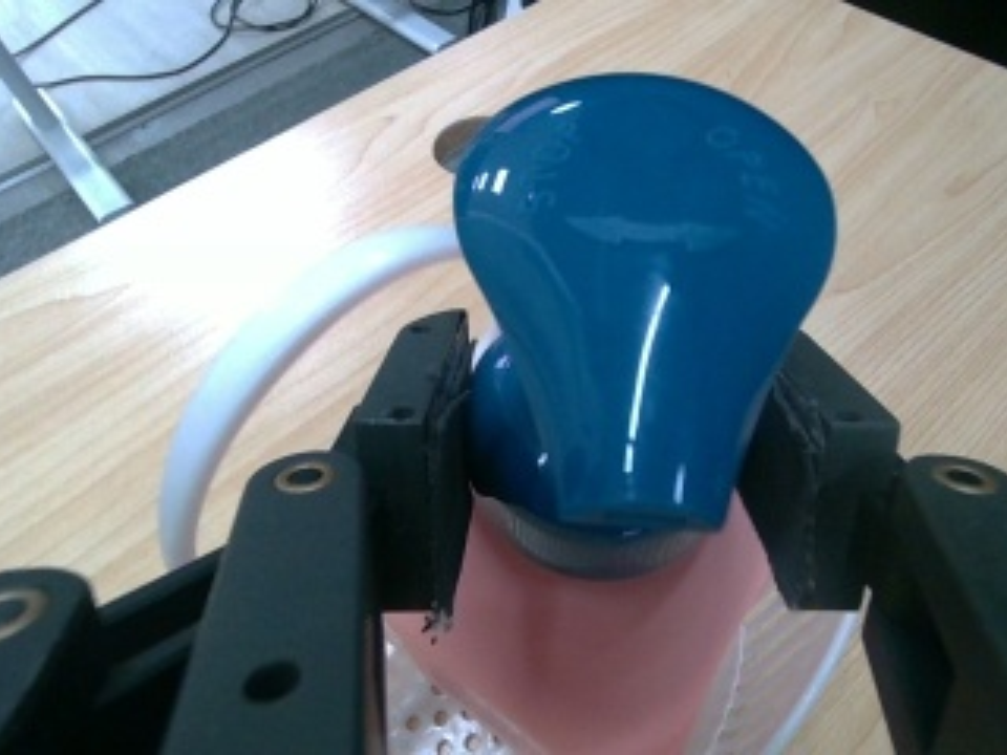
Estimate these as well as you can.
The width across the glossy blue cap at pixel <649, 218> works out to 3.6 centimetres.
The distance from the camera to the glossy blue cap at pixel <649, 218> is 7.5 centimetres.
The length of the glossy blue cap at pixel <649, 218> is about 5.3 centimetres.
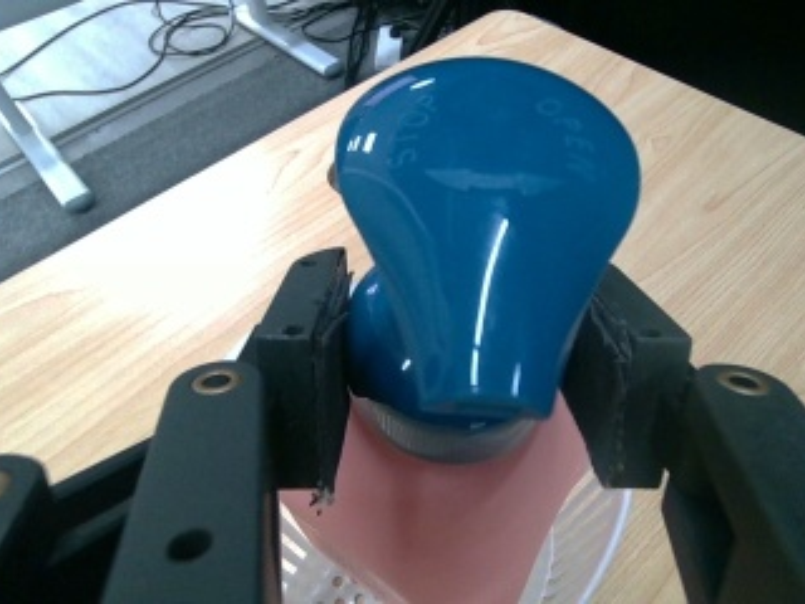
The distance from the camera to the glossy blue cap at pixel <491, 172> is 7.4 centimetres.
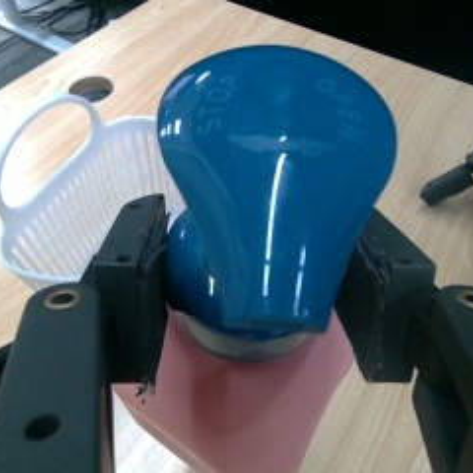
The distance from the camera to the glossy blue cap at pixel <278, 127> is 7.5 centimetres.
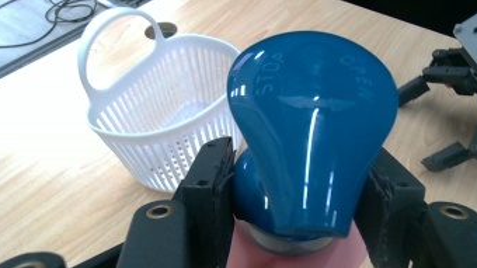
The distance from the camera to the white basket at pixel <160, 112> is 31.5 centimetres.
